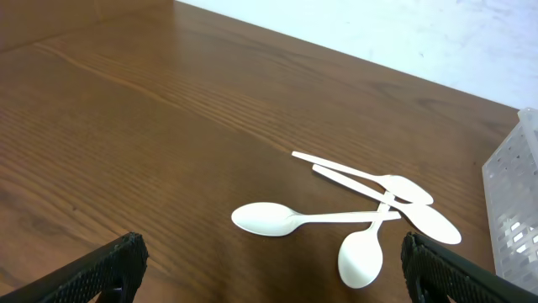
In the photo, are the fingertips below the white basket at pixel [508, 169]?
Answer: Yes
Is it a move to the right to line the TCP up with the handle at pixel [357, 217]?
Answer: Yes
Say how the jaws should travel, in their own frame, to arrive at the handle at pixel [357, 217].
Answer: Right by 8.6 centimeters / down by 10.3 centimeters / forward by 14.2 centimeters
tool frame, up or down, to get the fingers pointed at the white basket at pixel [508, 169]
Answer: Down
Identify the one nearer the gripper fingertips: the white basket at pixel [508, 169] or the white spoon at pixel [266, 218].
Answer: The white spoon
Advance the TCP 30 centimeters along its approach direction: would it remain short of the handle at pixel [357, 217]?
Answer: No
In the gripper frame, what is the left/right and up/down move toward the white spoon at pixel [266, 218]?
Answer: Left by 0.4 centimeters / down by 9.4 centimeters
